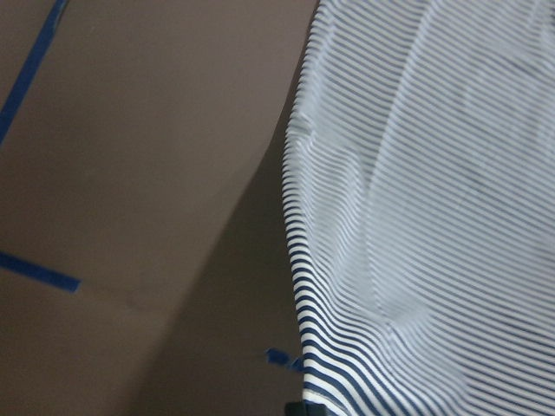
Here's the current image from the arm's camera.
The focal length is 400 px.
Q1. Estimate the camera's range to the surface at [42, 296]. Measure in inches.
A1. 11.4 inches

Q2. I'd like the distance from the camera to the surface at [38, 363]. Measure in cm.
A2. 28.6 centimetres

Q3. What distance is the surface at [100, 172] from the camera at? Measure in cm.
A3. 29.8 centimetres

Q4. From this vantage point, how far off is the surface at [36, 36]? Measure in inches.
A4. 11.7 inches

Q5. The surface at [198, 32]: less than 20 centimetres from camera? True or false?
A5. false

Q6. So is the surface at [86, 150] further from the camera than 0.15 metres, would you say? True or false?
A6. true

